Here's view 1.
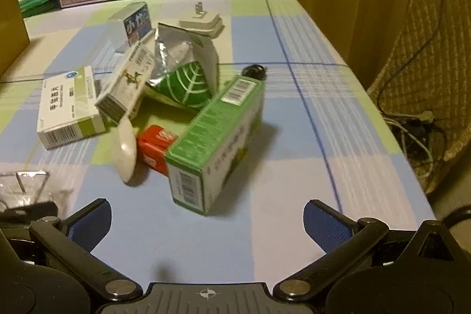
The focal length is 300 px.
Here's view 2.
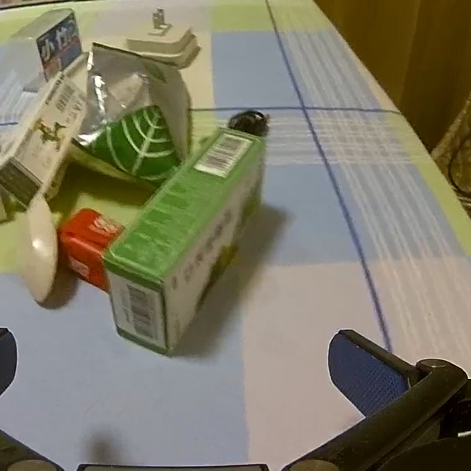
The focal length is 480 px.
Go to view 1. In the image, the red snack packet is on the left.
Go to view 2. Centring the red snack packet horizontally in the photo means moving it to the right.
